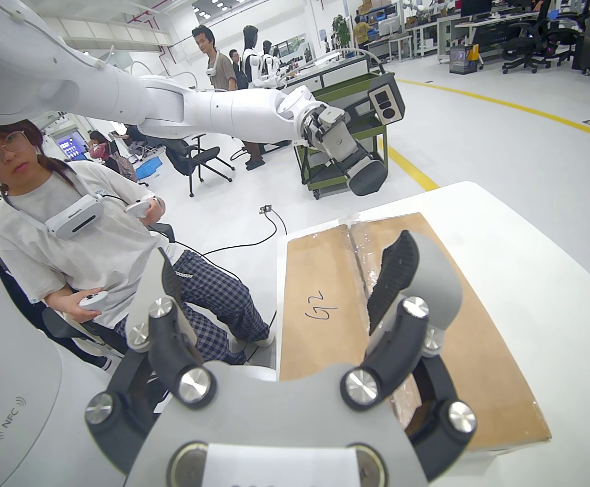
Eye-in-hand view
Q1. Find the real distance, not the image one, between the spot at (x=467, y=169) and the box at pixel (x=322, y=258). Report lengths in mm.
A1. Approximately 1798 mm.

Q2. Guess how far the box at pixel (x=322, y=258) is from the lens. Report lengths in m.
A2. Approximately 0.373 m.

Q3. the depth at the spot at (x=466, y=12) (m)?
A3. Approximately 2.487 m.

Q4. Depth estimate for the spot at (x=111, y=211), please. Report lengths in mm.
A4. Approximately 704 mm.

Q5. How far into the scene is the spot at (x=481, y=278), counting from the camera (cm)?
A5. Approximately 40.3 cm.

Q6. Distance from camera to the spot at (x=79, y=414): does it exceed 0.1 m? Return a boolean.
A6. True

